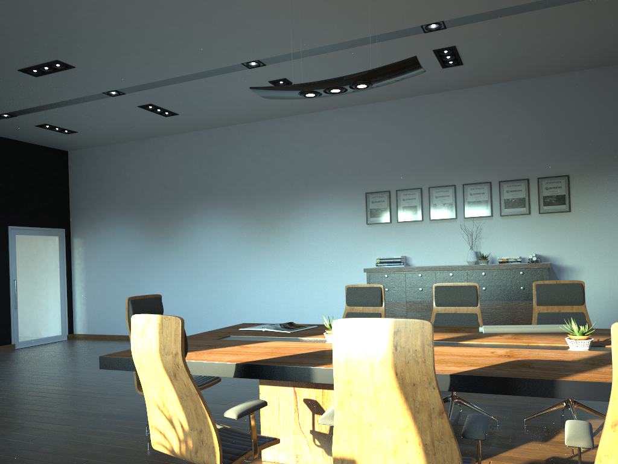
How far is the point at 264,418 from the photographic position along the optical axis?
12.0 feet

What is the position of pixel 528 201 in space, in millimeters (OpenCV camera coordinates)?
(2948, -742, 7184)

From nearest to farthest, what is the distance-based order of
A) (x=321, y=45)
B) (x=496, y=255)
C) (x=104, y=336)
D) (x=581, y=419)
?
(x=581, y=419) → (x=321, y=45) → (x=496, y=255) → (x=104, y=336)

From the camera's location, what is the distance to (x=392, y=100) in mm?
7958

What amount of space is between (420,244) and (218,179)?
12.0ft

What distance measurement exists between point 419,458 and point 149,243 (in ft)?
27.7

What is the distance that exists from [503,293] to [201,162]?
5471 millimetres

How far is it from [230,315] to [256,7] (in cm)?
539

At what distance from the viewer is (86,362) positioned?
778cm

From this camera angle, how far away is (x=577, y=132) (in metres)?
6.97

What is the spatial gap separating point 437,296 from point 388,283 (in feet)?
8.33

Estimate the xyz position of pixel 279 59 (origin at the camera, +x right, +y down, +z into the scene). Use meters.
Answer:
(-0.35, -2.30, 6.23)

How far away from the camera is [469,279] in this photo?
681 centimetres

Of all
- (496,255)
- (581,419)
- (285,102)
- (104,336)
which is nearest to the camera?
(581,419)

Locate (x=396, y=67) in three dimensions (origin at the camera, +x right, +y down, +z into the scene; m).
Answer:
(0.56, -1.21, 3.41)

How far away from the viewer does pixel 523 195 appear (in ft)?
23.7

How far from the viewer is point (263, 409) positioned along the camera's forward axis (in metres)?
3.65

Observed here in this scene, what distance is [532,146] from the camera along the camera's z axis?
23.6 ft

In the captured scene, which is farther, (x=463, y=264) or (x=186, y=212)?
(x=186, y=212)

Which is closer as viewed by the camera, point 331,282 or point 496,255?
point 496,255

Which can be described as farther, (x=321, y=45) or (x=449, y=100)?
(x=449, y=100)

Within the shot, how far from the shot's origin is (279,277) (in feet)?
28.6

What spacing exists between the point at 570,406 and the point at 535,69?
460 centimetres
